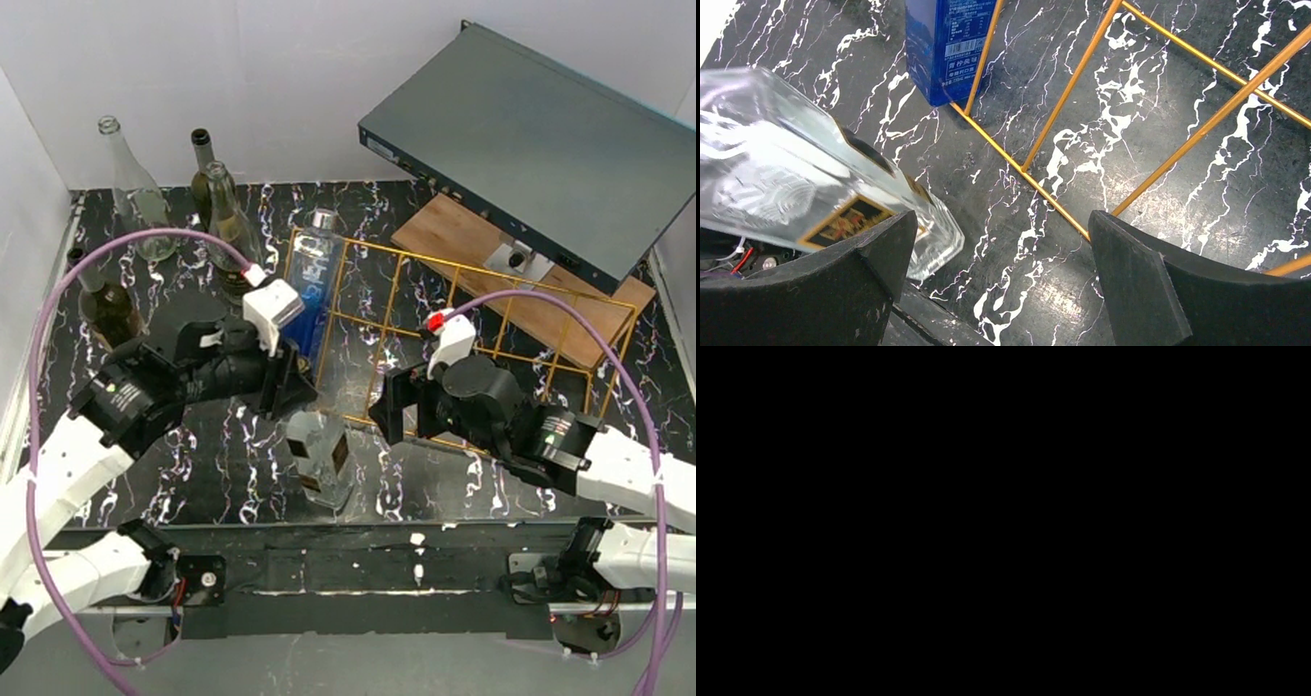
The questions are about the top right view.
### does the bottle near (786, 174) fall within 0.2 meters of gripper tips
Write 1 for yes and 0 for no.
1

